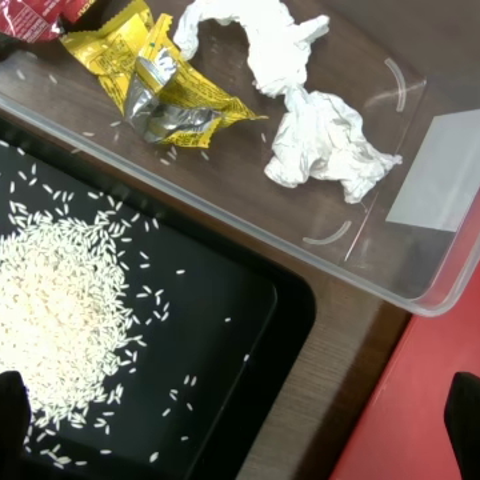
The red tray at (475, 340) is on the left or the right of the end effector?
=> right
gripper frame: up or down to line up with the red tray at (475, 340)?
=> down
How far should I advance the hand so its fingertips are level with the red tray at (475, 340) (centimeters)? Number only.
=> 21.1
